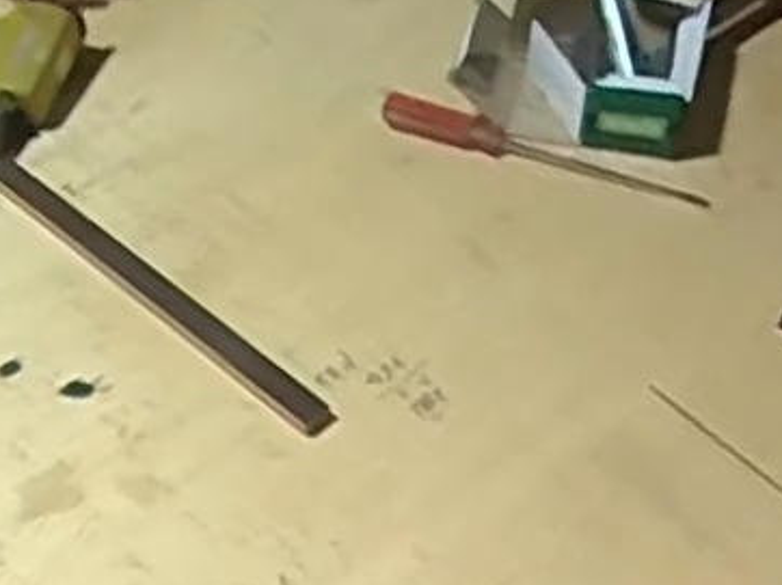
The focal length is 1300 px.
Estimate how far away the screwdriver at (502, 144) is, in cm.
86.7
